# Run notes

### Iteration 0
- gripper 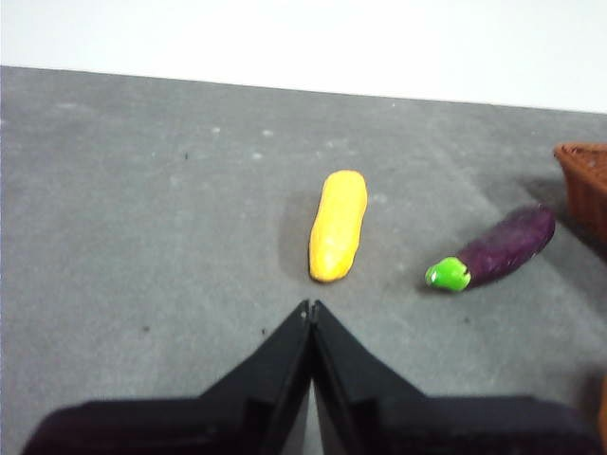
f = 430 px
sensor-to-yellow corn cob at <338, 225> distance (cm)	32.9
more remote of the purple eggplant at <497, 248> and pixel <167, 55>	pixel <167, 55>

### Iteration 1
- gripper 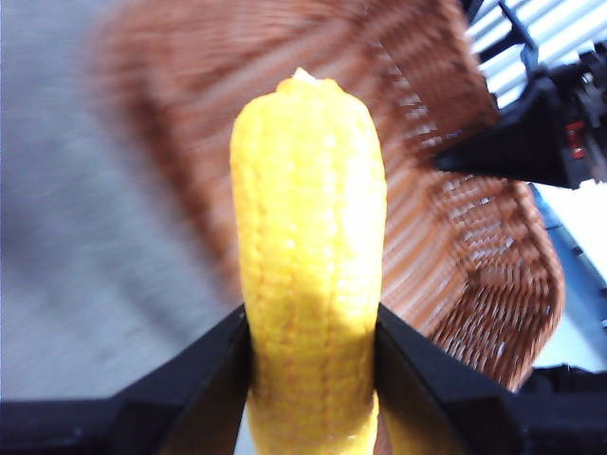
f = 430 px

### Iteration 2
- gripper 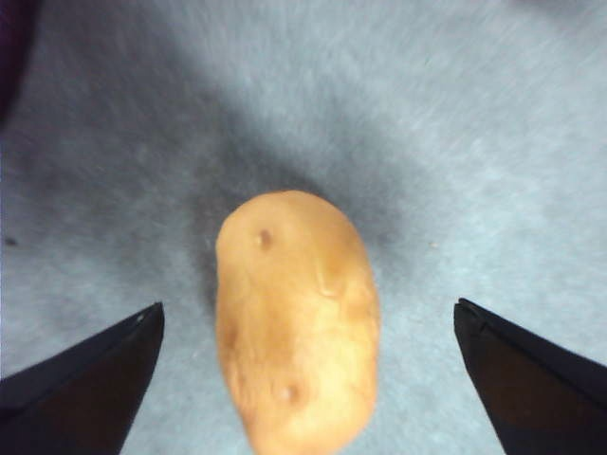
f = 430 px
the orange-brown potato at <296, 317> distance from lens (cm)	13.3

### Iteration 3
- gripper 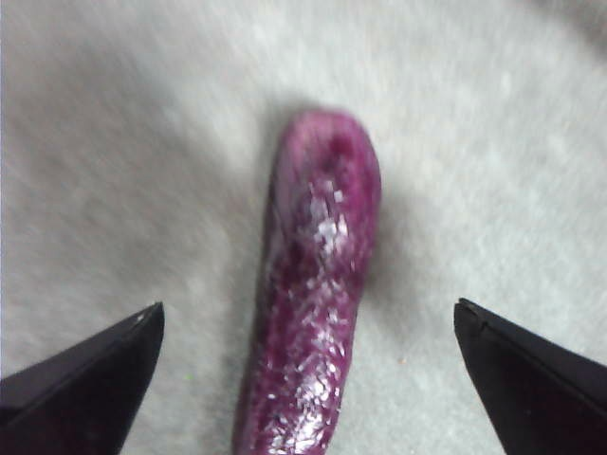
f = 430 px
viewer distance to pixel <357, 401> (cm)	17.3
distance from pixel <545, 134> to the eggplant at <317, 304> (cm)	12.9
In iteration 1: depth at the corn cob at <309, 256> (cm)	9.9
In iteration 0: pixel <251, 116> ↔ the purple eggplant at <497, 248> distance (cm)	37.5
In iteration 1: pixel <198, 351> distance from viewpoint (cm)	9.8
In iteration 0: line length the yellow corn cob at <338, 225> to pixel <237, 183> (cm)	14.6
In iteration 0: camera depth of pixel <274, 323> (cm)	28.4
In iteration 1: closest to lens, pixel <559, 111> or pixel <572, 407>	pixel <572, 407>
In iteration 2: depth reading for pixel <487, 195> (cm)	19.5
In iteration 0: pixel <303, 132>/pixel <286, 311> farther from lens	pixel <303, 132>
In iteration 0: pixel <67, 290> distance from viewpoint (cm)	28.3
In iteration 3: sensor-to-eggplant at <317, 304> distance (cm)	14.5
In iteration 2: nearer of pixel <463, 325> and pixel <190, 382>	pixel <463, 325>
